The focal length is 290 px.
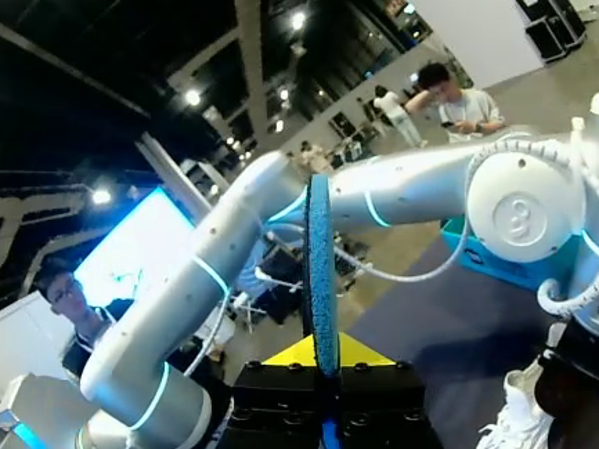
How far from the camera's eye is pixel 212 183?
22.945 ft

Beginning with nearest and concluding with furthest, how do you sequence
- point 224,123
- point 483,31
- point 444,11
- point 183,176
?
point 483,31 < point 444,11 < point 183,176 < point 224,123

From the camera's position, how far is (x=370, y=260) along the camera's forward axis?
123.72 inches

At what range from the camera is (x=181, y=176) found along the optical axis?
20.544 ft

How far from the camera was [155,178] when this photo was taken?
21.258ft

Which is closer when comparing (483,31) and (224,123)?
(483,31)

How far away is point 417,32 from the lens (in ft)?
17.558

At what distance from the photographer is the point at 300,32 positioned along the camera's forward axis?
6297 millimetres

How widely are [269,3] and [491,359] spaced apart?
6.602 m

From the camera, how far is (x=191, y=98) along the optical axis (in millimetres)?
6009

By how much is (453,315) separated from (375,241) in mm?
2848

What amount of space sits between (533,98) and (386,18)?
4.429 m

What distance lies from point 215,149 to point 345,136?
10.743 feet

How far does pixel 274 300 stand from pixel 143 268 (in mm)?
2036

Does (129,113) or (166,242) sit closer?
(166,242)

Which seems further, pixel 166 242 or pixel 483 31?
pixel 483 31

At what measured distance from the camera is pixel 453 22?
14.027 ft

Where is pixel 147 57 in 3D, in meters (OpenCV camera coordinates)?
(-2.880, -3.035, 4.178)

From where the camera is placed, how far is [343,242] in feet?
13.664

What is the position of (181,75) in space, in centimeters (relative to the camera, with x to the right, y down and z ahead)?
(-254.2, -310.6, 520.0)

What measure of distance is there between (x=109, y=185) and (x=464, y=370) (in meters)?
7.259

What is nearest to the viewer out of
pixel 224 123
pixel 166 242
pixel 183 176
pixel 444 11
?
pixel 166 242

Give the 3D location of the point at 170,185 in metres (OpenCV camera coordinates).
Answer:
(-2.993, -0.890, 6.253)
